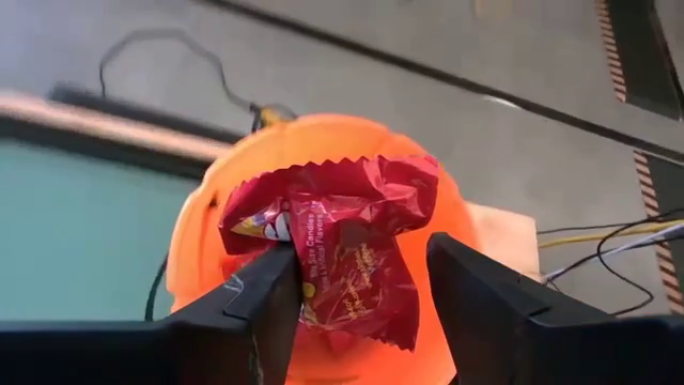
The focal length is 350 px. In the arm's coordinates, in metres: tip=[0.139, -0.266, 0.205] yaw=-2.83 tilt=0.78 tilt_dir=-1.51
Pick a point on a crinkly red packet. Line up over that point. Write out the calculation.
Crinkly red packet: pixel (347, 241)
Spot straight below the gripper: (375, 253)
Error right in the image ≈ -0.013 m
Error up in the image ≈ -0.001 m
Image right, in the arm's axes = (cos(yaw), sin(yaw)) = (cos(-2.83), sin(-2.83)) = (-0.952, -0.307)
Image up, in the arm's axes = (-sin(yaw), cos(yaw)) = (0.307, -0.952)
Move = error right × image right + error up × image up = -0.013 × (-0.952, -0.307) + (-0.001) × (0.307, -0.952) = (0.012, 0.005) m
New position = tip + move = (0.139, -0.266) + (0.012, 0.005) = (0.151, -0.261) m
Length of the move = √(0.012² + 0.005²) = 0.013 m
Already lined up (within 0.02 m)? 0.013 < 0.02, so yes
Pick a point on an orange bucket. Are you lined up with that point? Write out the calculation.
Orange bucket: pixel (203, 231)
Spot straight below the gripper: (375, 253)
Error right in the image ≈ -0.065 m
Error up in the image ≈ 0.026 m
Image right, in the arm's axes = (cos(yaw), sin(yaw)) = (cos(-2.83), sin(-2.83)) = (-0.952, -0.307)
Image up, in the arm's axes = (-sin(yaw), cos(yaw)) = (0.307, -0.952)
Move = error right × image right + error up × image up = -0.065 × (-0.952, -0.307) + 0.026 × (0.307, -0.952) = (0.070, -0.005) m
New position = tip + move = (0.139, -0.266) + (0.070, -0.005) = (0.209, -0.271) m
Length of the move = √(0.070² + (-0.005)²) = 0.070 m
Lined up (within 0.02 m)? 0.070 ≥ 0.02, so no
